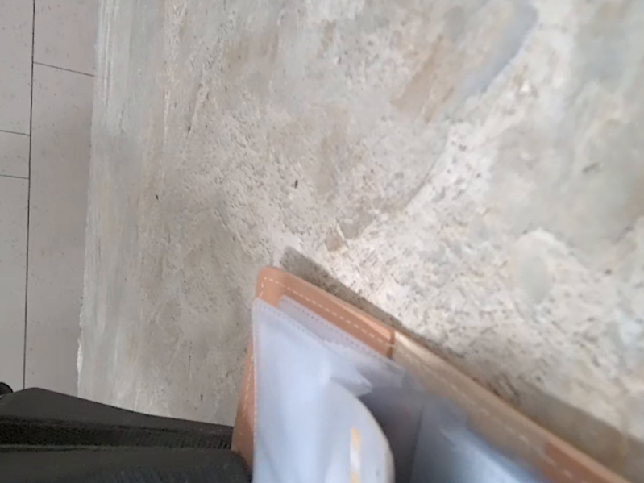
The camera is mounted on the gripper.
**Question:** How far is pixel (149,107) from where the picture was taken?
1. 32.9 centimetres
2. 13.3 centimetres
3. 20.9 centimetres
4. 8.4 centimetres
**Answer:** 1.

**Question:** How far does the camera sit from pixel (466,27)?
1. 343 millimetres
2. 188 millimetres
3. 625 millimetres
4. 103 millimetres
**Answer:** 4.

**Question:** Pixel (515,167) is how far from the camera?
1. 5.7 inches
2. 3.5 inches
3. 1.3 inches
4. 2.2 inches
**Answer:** 2.

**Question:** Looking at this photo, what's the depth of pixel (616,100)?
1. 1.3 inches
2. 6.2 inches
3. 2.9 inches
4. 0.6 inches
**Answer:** 3.

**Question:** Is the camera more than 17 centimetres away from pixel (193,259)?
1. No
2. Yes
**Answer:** 2.

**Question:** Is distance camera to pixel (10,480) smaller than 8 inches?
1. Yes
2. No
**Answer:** 1.

